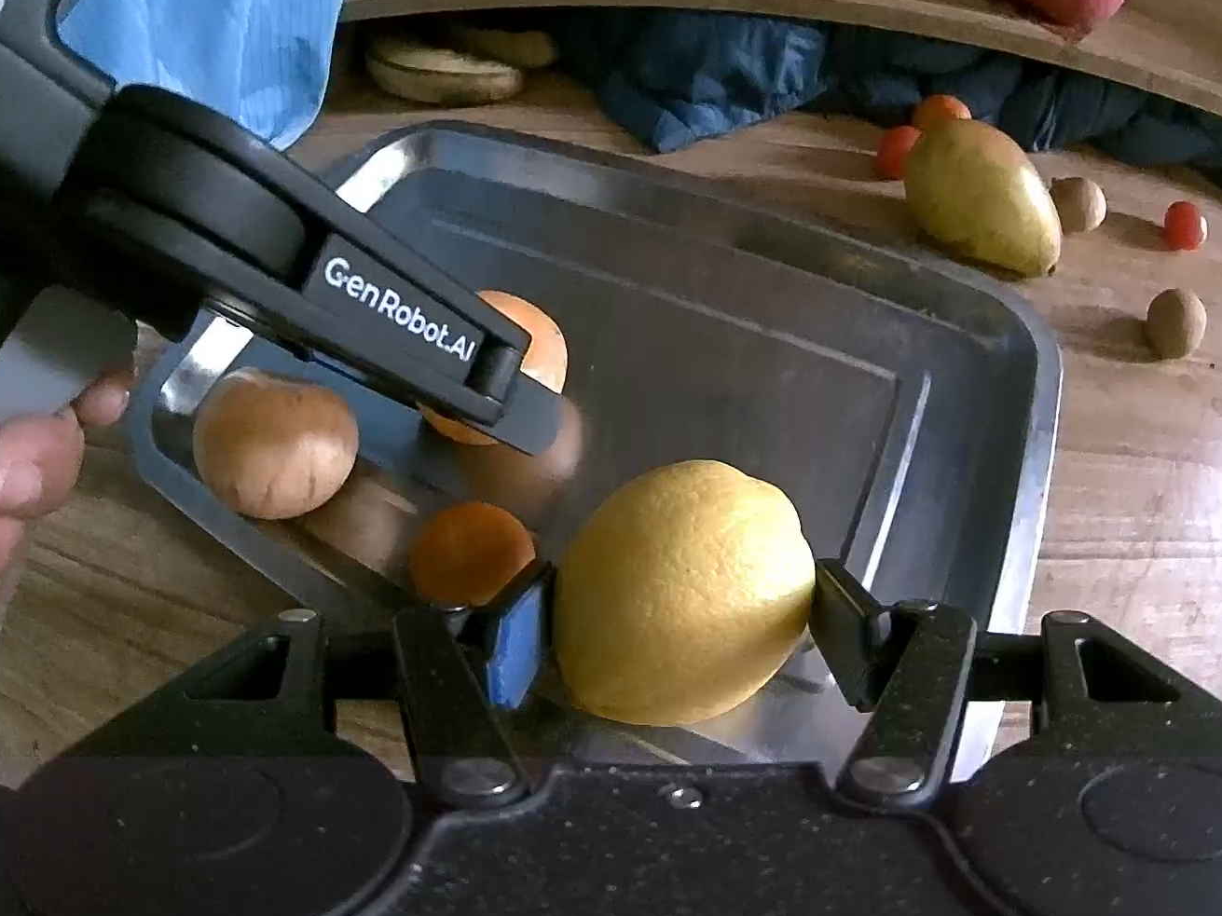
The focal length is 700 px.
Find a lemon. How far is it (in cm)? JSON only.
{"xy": [688, 579], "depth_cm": 12.0}
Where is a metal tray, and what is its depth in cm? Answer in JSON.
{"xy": [890, 385], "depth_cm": 23.1}
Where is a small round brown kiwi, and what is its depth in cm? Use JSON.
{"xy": [1175, 318], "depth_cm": 22.8}
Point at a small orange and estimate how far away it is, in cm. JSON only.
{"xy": [471, 549], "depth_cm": 17.2}
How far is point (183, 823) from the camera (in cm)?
4.0
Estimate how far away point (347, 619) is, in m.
0.168
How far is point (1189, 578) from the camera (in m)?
0.187
